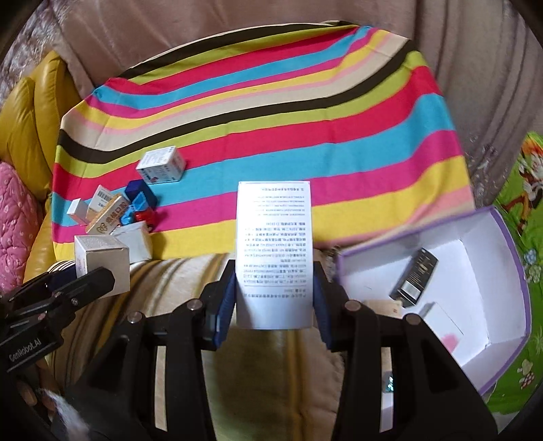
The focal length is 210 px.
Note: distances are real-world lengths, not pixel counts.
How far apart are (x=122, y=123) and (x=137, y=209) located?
42.1 centimetres

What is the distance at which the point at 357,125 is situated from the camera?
300 millimetres

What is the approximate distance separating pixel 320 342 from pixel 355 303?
0.231 ft

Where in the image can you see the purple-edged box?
[506,271]

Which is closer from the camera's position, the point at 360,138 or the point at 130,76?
the point at 360,138

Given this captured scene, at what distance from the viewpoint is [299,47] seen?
461mm

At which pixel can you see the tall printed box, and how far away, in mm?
(274, 251), 102 mm

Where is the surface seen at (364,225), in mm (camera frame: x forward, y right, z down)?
(215, 98, 16)

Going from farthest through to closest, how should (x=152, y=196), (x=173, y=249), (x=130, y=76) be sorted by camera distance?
1. (x=130, y=76)
2. (x=152, y=196)
3. (x=173, y=249)

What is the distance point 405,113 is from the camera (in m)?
0.252

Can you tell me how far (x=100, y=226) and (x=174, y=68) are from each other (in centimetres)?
54.4

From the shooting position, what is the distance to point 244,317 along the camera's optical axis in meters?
0.096

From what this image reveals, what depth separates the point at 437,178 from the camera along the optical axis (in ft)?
0.618

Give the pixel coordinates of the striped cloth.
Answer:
[373,162]

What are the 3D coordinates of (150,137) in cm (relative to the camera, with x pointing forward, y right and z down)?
(38.5, -27.8, -16.6)

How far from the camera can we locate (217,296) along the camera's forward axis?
8.1cm

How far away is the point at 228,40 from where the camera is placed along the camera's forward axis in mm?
440

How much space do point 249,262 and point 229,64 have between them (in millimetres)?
610

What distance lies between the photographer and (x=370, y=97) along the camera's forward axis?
311mm

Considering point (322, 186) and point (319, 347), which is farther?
point (322, 186)
